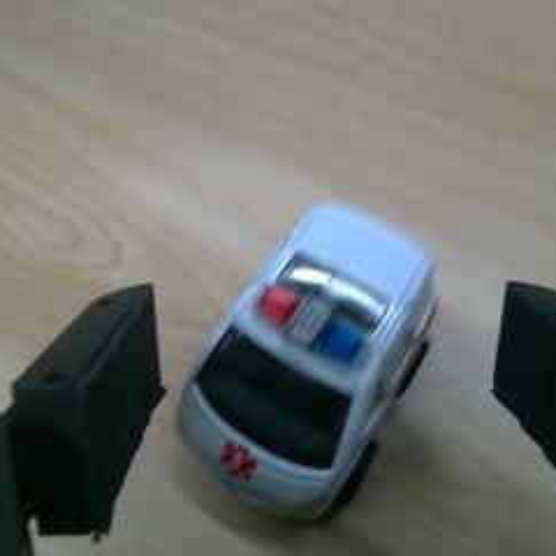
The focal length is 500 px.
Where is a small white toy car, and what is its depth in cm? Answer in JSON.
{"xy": [306, 364], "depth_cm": 8.9}
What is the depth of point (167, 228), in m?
0.148
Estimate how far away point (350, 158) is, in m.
0.161
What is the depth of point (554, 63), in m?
0.182
